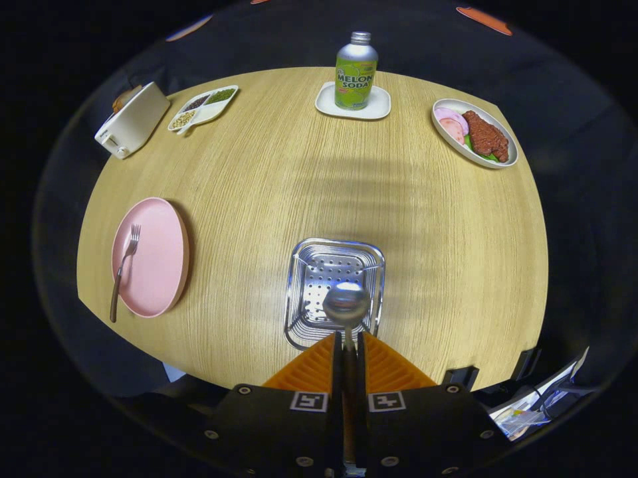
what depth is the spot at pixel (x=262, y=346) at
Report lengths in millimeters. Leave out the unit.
249
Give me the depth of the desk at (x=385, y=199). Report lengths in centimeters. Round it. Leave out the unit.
28
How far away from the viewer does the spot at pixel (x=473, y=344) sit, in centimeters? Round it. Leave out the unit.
22
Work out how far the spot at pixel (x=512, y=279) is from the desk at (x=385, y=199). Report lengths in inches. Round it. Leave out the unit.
10
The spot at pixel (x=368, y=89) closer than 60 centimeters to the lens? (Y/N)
Y
